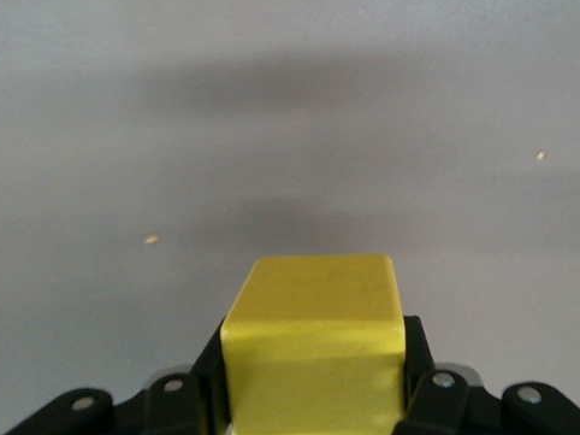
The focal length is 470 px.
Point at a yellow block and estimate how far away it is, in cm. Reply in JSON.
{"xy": [313, 334], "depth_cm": 12.6}
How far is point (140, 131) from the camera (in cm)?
28.1
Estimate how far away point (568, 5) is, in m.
0.245
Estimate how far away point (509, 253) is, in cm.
29.1
